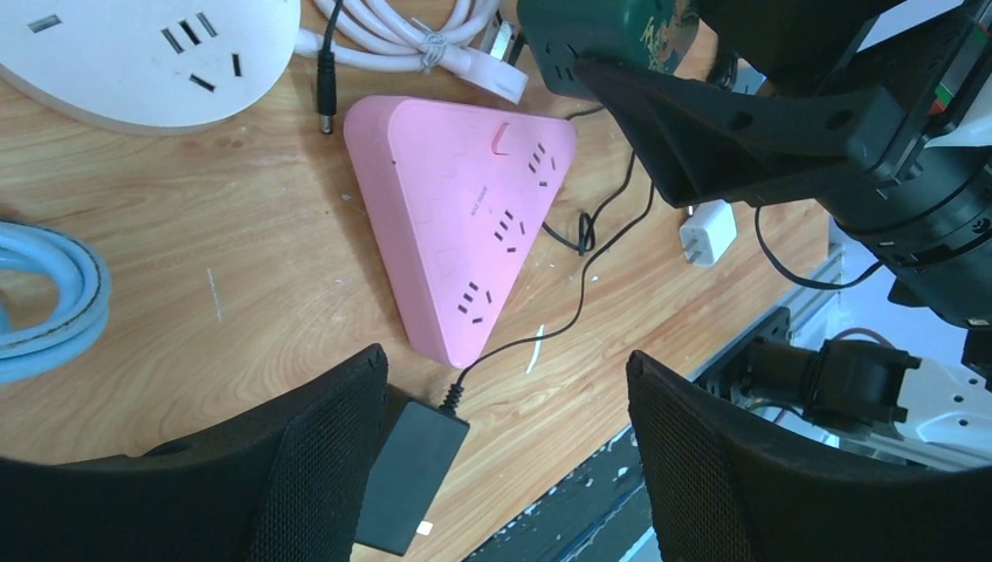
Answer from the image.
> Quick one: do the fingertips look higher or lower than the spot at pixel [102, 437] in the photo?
higher
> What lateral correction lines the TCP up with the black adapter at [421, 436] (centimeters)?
4.1 cm to the left
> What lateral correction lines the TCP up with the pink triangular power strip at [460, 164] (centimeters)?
2.1 cm to the left
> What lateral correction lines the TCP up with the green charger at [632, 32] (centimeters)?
4.8 cm to the right
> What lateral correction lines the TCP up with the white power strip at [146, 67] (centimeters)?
11.5 cm to the left
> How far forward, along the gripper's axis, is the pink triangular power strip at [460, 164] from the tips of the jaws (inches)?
around 4.1 in
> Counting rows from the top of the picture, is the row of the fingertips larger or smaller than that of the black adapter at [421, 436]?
smaller
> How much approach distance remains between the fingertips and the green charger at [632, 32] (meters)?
around 0.119 m
